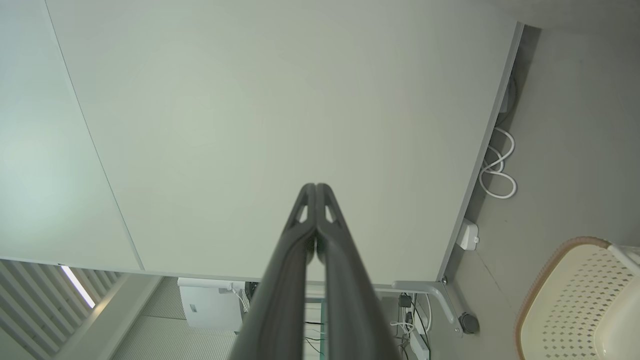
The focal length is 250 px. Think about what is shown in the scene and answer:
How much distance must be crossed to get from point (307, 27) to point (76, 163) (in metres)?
0.822

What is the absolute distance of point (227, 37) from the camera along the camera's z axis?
581 mm

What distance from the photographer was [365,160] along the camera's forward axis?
28.38 inches

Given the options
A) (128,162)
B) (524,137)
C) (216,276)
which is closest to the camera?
(524,137)

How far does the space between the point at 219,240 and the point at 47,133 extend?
617mm

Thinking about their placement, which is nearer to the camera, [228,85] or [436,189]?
[228,85]

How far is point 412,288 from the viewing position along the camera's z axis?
0.946 m

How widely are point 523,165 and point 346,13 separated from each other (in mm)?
596

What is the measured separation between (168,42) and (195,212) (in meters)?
0.515

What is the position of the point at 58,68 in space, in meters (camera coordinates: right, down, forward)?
(-0.697, -0.296, 0.611)

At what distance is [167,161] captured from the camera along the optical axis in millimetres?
735

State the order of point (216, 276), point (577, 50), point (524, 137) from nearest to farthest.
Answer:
point (577, 50)
point (524, 137)
point (216, 276)

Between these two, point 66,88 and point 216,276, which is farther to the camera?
point 216,276

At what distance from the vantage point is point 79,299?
199.4 centimetres

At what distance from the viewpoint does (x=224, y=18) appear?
56.2cm

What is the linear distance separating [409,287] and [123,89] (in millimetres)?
1148

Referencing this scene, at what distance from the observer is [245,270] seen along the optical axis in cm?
95.1

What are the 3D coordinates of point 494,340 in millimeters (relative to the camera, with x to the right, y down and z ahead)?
(535, 489, 707)

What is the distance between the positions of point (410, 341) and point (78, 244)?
1613mm

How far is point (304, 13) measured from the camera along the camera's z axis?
0.557m

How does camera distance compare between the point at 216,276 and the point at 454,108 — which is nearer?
the point at 454,108

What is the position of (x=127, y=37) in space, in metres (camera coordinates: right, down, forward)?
(-0.472, -0.349, 0.578)

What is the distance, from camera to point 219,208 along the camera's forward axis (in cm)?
81.5
